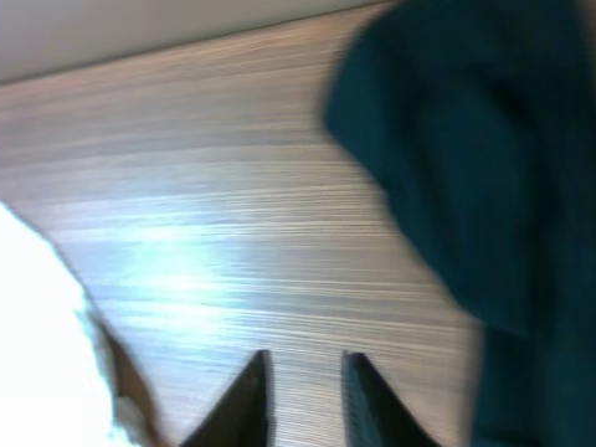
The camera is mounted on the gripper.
Is the point at (344,330) or is the point at (558,416) the farther one from the camera?
Options: the point at (344,330) | the point at (558,416)
the point at (344,330)
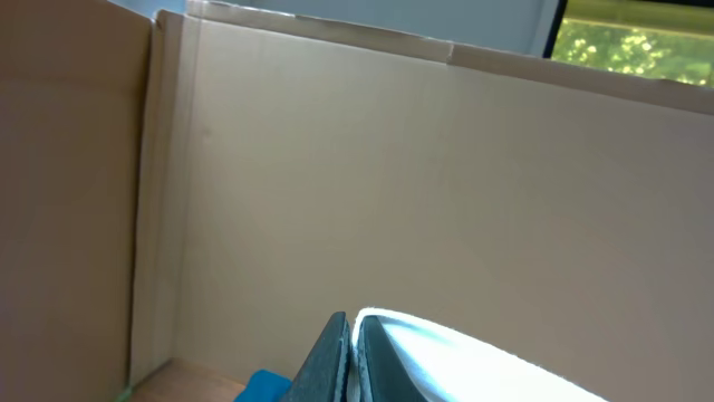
Is the point at (345,169) or is the point at (623,136) the farther one from the camera?
Options: the point at (345,169) | the point at (623,136)
the point at (345,169)
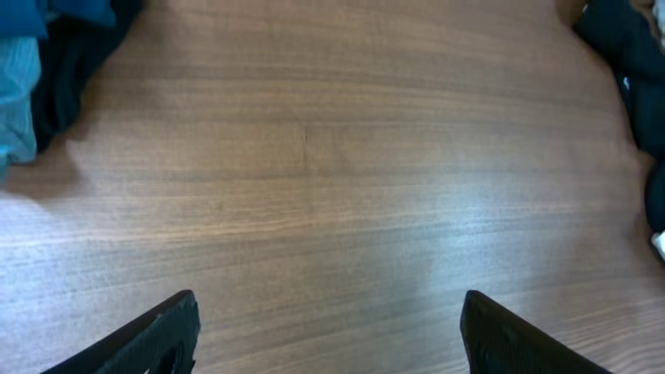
Is the point at (308,81) or is the point at (376,18) the farther one from the camera?
Options: the point at (376,18) | the point at (308,81)
the point at (376,18)
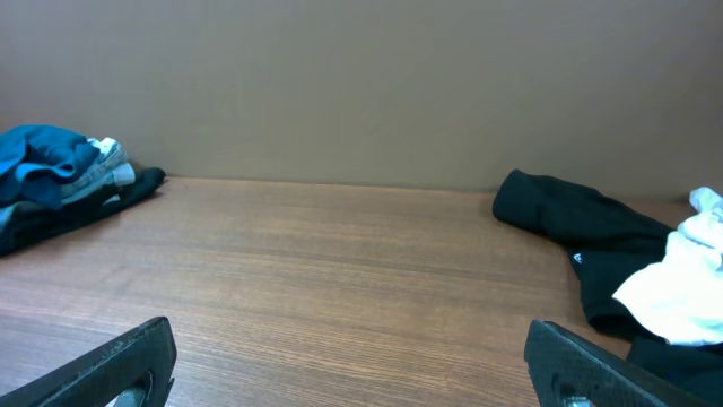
Is the point at (436,336) or is the point at (446,121) the farther one from the camera?
Options: the point at (446,121) | the point at (436,336)
the point at (446,121)
